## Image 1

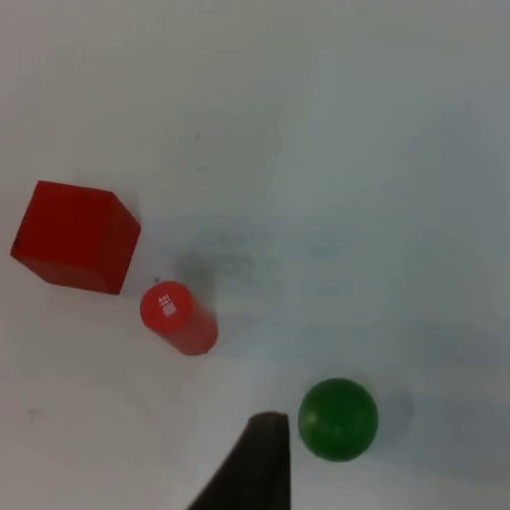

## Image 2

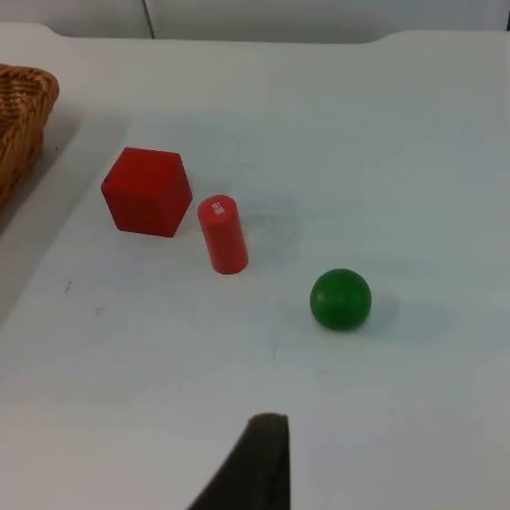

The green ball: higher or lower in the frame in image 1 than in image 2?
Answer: Lower.
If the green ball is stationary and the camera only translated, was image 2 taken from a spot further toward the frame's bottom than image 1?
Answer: Yes.
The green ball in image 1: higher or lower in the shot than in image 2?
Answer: Lower.
